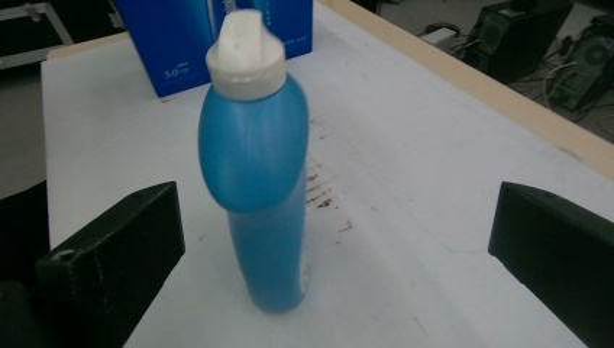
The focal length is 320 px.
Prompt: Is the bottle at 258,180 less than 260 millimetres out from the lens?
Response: Yep.

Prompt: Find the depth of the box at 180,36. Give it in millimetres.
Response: Around 387 millimetres.

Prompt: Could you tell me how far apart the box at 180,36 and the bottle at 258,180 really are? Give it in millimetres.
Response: Approximately 340 millimetres.

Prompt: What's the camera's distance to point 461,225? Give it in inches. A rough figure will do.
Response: Close to 11 inches.

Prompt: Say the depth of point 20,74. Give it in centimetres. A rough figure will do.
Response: 175 centimetres or so.

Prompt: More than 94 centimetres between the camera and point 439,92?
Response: Nope.

